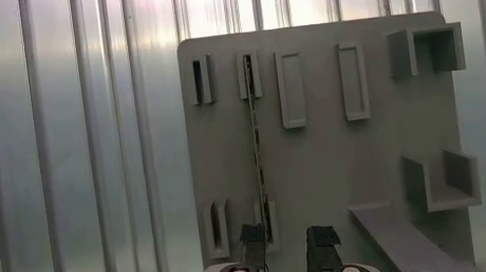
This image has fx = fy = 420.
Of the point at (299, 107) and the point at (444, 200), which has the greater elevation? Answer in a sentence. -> The one that's higher is the point at (444, 200).
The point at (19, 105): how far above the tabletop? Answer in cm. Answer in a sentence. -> The point at (19, 105) is 0.0 centimeters above the tabletop.
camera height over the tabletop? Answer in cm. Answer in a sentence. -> The lens's height over the tabletop is 32.5 centimeters.
